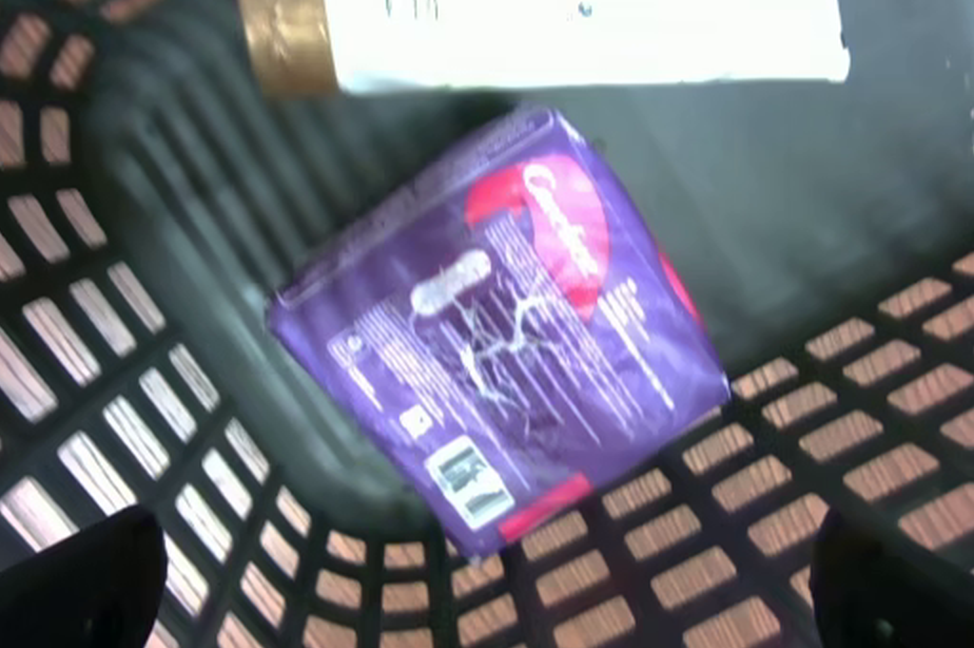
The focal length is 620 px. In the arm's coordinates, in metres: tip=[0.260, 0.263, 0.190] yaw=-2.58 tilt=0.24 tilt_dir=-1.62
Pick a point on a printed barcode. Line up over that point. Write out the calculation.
Printed barcode: at (468, 481)
Going straight down, the gripper lands at: (426, 335)
Offset right in the image ≈ 0.014 m
Offset up in the image ≈ -0.053 m
Image right, in the arm's axes = (cos(yaw), sin(yaw)) = (cos(-2.58), sin(-2.58)) = (-0.846, -0.533)
Image up, in the arm's axes = (-sin(yaw), cos(yaw)) = (0.533, -0.846)
Move = offset right * image right + offset up * image up = 0.014 * (-0.846, -0.533) + (-0.053) * (0.533, -0.846) = (-0.040, 0.037) m
Target = tip + move = (0.260, 0.263) + (-0.040, 0.037) = (0.220, 0.300) m
Length of the move = sqrt((-0.040)^2 + 0.037^2) = 0.054 m
Lined up already (within 0.02 m)? 0.054 >= 0.02, so no
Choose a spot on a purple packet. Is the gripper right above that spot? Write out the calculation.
Purple packet: at (486, 320)
Going straight down, the gripper lands at: (426, 335)
Offset right in the image ≈ 0.020 m
Offset up in the image ≈ 0.005 m
Image right, in the arm's axes = (cos(yaw), sin(yaw)) = (cos(-2.58), sin(-2.58)) = (-0.846, -0.533)
Image up, in the arm's axes = (-sin(yaw), cos(yaw)) = (0.533, -0.846)
Move = offset right * image right + offset up * image up = 0.020 * (-0.846, -0.533) + 0.005 * (0.533, -0.846) = (-0.014, -0.015) m
Target = tip + move = (0.260, 0.263) + (-0.014, -0.015) = (0.246, 0.248) m
Length of the move = sqrt((-0.014)^2 + (-0.015)^2) = 0.021 m
Lined up (within 0.02 m)? 0.021 >= 0.02, so no
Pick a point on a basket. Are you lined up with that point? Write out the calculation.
Basket: at (101, 196)
Going straight down, the gripper lands at: (426, 335)
Offset right in the image ≈ -0.114 m
Offset up in the image ≈ 0.044 m
Image right, in the arm's axes = (cos(yaw), sin(yaw)) = (cos(-2.58), sin(-2.58)) = (-0.846, -0.533)
Image up, in the arm's axes = (-sin(yaw), cos(yaw)) = (0.533, -0.846)
Move = offset right * image right + offset up * image up = -0.114 * (-0.846, -0.533) + 0.044 * (0.533, -0.846) = (0.120, 0.024) m
Target = tip + move = (0.260, 0.263) + (0.120, 0.024) = (0.380, 0.287) m
Length of the move = sqrt(0.120^2 + 0.024^2) = 0.122 m
Lined up (within 0.02 m)? 0.122 >= 0.02, so no
